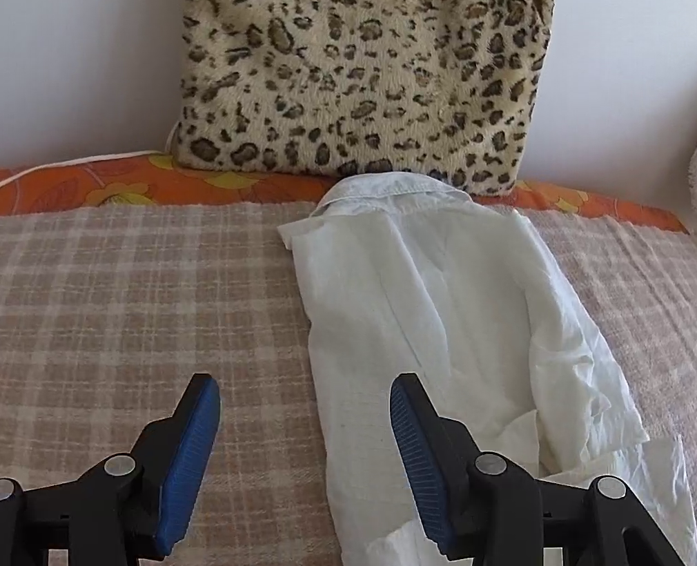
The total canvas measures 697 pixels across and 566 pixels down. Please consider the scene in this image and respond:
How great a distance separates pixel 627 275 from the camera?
0.403 m

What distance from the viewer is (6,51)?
0.881ft

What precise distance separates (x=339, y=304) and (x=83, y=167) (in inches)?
11.00

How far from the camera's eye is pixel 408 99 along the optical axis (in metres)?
0.371

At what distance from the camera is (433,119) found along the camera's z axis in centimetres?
38.5

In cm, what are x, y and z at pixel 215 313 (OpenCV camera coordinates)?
(-8.2, 1.9, 25.4)

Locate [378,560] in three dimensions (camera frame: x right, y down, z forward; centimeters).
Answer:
(1.6, 11.6, 15.1)

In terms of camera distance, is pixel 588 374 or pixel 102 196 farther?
pixel 102 196

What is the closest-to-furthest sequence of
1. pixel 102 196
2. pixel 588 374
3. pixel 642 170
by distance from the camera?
pixel 588 374
pixel 102 196
pixel 642 170

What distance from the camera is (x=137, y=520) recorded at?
0.197 feet

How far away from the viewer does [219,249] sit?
29.5cm

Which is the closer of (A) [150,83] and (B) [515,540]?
(B) [515,540]

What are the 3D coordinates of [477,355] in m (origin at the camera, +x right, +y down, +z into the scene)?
(0.081, 0.044, 0.254)

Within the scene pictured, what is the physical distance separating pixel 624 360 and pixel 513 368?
0.146 meters

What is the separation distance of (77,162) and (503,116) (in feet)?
1.376

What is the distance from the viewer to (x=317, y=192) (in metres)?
0.370

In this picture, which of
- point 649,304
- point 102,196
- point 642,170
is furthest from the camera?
point 642,170

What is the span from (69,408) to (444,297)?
23.9 centimetres

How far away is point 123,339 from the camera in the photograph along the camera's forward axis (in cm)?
22.4

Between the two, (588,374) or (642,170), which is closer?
(588,374)

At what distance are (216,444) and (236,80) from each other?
0.288 metres

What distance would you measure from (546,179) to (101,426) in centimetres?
61.1

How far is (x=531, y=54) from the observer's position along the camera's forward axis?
0.356 meters
